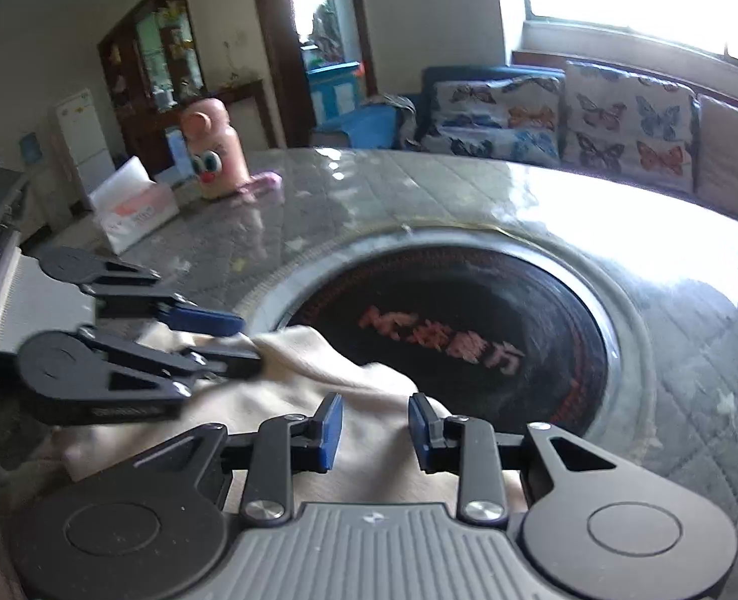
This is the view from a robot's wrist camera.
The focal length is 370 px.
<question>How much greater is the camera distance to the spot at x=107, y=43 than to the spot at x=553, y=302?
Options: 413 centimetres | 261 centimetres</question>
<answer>261 centimetres</answer>
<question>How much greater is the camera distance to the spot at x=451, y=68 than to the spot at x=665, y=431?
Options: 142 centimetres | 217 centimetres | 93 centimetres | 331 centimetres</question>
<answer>142 centimetres</answer>
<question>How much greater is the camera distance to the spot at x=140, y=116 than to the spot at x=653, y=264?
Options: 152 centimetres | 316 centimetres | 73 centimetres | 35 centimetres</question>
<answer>316 centimetres</answer>
